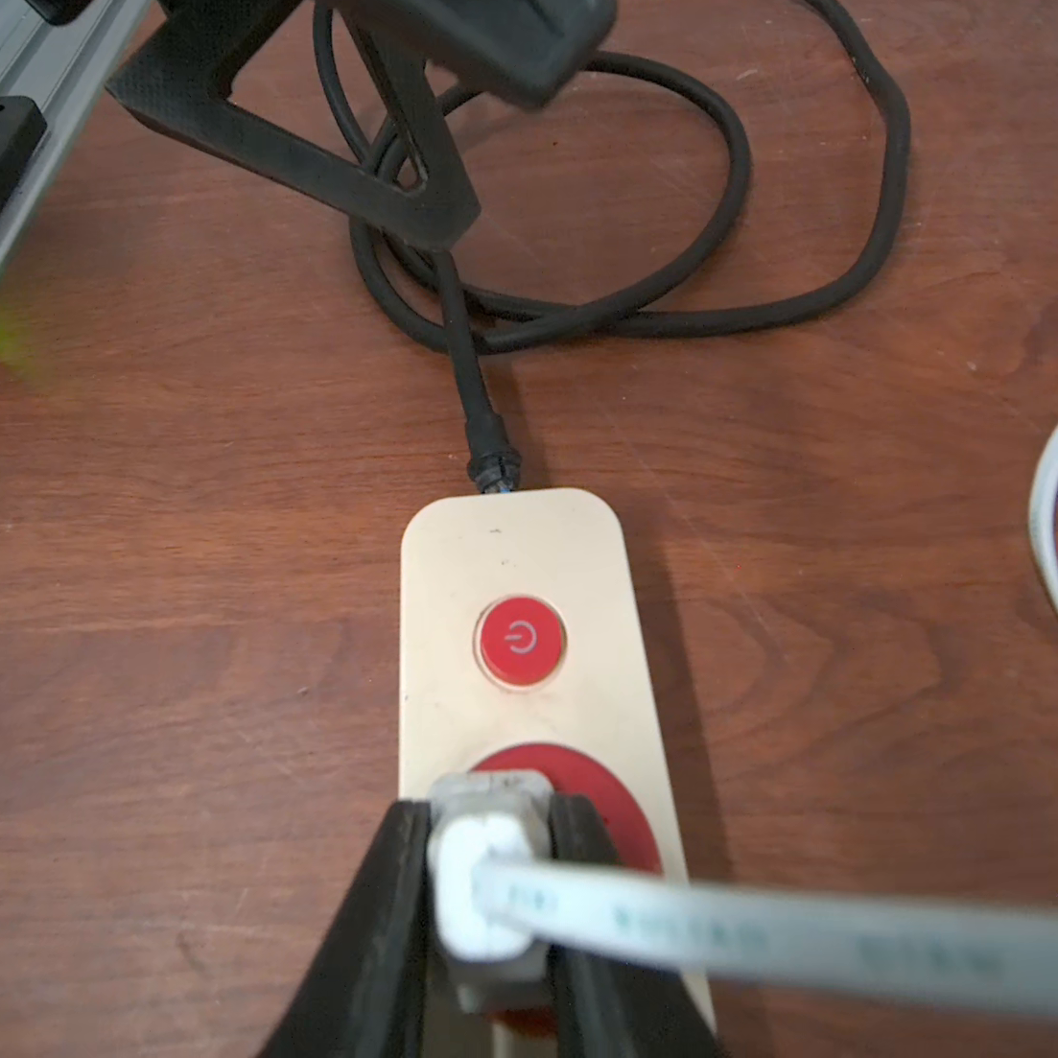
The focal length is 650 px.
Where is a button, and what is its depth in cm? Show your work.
Location: (523, 632)
Edges: (478, 641), (564, 641)
Span in pixels = 564 − 478 = 86 px
Actual span ≈ 1.6 cm
Depth = focal length × actual span / span in pixels = 650 × 1.6 / 86 = 12.1 cm
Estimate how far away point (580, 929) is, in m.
0.060
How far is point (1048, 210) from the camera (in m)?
0.204
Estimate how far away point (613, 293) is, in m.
0.183
